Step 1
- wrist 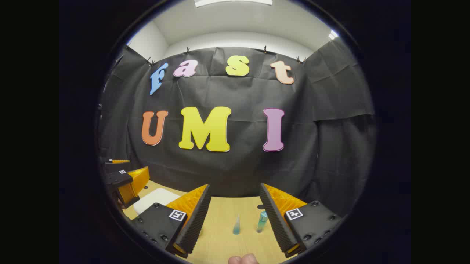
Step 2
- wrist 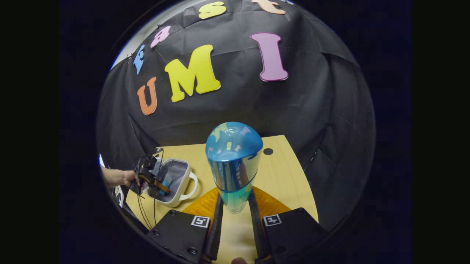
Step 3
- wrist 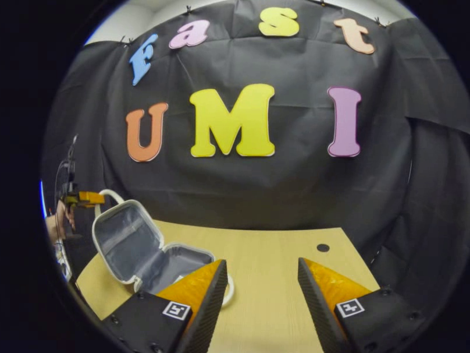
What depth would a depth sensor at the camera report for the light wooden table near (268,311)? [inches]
15.4

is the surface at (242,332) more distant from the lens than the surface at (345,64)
no

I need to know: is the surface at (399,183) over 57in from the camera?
no

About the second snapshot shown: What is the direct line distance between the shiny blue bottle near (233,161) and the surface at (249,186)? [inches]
1.7

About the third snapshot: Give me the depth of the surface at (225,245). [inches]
29.5

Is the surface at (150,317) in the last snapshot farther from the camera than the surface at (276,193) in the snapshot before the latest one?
no

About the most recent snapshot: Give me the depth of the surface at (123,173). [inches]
36.5

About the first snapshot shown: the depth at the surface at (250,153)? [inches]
30.7

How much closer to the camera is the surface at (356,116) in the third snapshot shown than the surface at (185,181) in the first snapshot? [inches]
6.3

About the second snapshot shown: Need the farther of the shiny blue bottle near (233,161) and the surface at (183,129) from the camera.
surface at (183,129)

